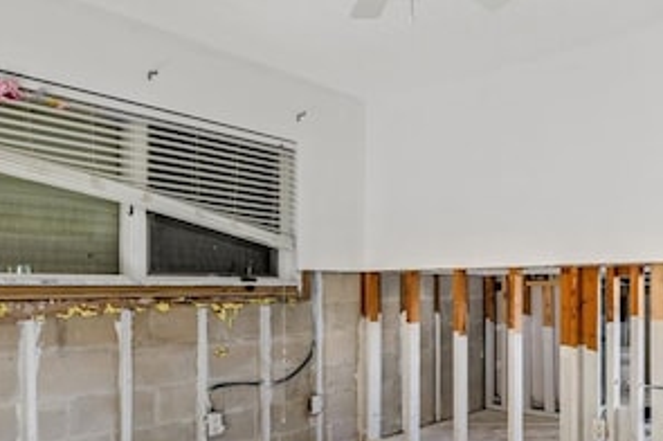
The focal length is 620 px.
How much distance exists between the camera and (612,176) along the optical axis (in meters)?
3.24

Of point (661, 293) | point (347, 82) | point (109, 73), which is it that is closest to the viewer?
point (661, 293)

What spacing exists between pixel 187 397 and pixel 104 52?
6.10ft

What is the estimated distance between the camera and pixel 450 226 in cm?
407

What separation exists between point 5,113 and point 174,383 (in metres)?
1.54

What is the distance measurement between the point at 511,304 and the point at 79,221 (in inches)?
96.0

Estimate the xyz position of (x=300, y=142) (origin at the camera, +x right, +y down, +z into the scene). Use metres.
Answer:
(-0.16, -0.49, 4.33)

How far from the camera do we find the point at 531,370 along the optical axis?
555cm

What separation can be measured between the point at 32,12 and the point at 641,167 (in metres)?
3.06

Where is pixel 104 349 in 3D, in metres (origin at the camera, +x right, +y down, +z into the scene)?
(-1.12, 0.69, 3.44)

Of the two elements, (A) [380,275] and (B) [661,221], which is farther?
(A) [380,275]

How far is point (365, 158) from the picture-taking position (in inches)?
185

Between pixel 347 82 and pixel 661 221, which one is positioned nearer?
pixel 661 221

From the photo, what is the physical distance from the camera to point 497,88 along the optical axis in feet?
12.7

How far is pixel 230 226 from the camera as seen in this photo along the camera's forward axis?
13.0 feet

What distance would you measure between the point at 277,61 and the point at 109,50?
957 mm

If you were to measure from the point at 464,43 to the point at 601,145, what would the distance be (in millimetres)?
967

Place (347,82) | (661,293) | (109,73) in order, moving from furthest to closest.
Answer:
(347,82), (109,73), (661,293)

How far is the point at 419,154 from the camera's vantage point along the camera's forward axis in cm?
433

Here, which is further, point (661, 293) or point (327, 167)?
point (327, 167)

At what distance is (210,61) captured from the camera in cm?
395

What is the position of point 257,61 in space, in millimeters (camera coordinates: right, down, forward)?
(-396, -947, 4125)

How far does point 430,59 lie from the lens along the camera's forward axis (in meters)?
3.85
